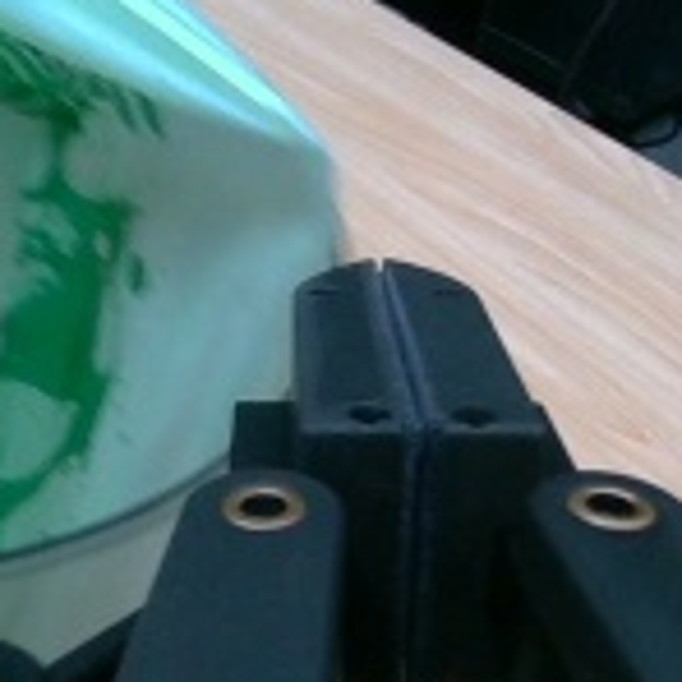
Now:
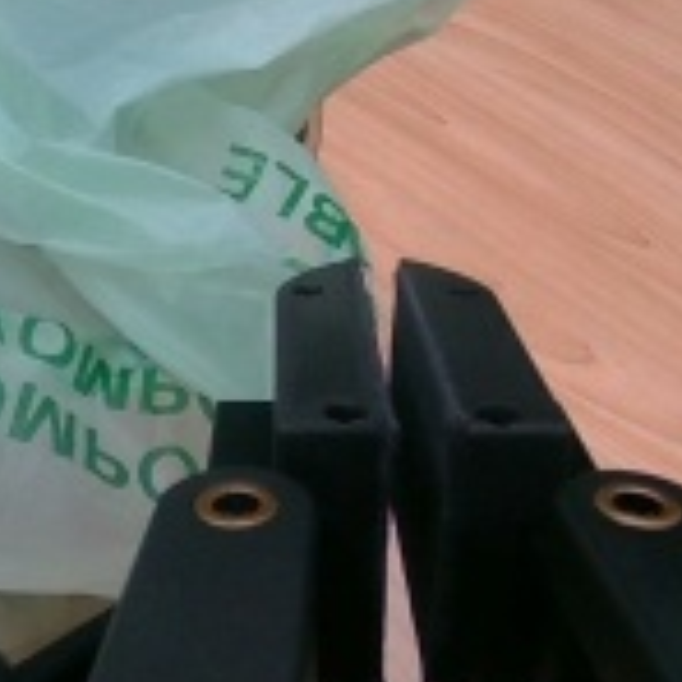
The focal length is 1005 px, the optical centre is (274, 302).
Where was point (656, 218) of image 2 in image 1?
[655, 417]
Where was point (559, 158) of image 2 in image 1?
[567, 350]
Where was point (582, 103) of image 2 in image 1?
[592, 301]
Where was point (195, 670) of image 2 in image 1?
on the gripper
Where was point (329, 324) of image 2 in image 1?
on the gripper
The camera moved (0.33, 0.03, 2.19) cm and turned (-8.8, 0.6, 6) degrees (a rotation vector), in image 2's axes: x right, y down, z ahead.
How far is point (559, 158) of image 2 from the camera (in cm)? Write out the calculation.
In image 1: (567, 350)
Lens distortion: small
Without the rotation = (567, 350) rotated by (8.8, -0.6, -6) degrees = (553, 165)
Shift in y = 165 − 158 = 7 px, too small to triangulate
Depth by eye ≈ 41.0 cm
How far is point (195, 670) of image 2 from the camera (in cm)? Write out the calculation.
In image 1: it moves with the camera, so can't triangulate
Depth by eye ≈ 5.6 cm
